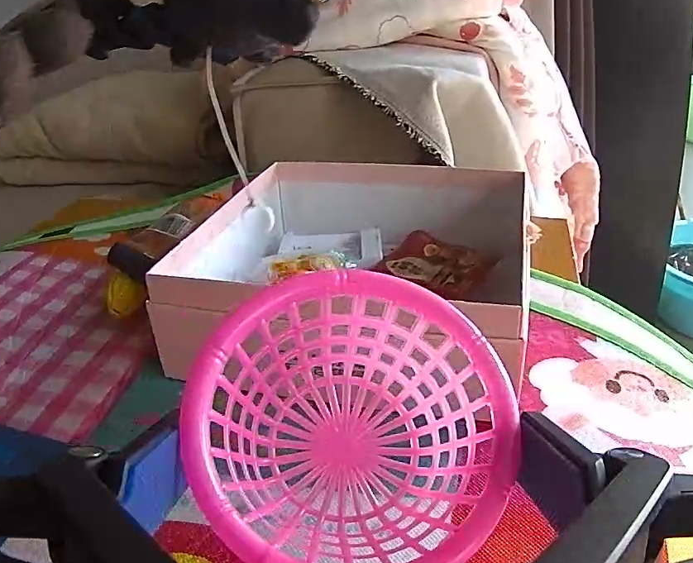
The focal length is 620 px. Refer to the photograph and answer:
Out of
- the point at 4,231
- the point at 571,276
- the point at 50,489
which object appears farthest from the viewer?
the point at 4,231

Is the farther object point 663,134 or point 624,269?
point 624,269

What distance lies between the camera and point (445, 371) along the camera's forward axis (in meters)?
0.128

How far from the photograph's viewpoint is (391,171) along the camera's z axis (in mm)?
454

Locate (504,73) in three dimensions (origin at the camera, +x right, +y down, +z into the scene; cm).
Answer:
(16.0, -21.0, 58.4)

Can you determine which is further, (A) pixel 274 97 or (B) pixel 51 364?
(A) pixel 274 97

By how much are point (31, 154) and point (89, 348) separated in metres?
0.651

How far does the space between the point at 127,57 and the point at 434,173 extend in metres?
1.009

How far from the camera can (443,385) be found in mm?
128

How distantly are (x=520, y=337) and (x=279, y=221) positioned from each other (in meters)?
0.262

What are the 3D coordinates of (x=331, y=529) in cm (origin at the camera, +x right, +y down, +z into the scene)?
(-0.3, 5.1, 12.0)

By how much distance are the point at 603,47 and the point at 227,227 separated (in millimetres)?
775

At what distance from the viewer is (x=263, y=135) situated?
1.906 feet

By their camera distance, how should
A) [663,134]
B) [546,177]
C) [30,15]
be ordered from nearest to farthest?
1. [30,15]
2. [546,177]
3. [663,134]

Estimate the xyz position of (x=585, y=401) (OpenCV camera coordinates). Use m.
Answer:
(0.127, 0.064, 0.306)

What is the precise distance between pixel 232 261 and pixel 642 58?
0.842m

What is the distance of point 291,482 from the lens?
12.4 centimetres

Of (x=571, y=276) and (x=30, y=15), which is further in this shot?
(x=571, y=276)

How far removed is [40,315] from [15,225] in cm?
45.7

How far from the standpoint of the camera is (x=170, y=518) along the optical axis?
254mm

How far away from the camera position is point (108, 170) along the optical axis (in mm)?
854

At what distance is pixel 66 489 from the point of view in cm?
7.9

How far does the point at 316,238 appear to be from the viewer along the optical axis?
1.587 ft
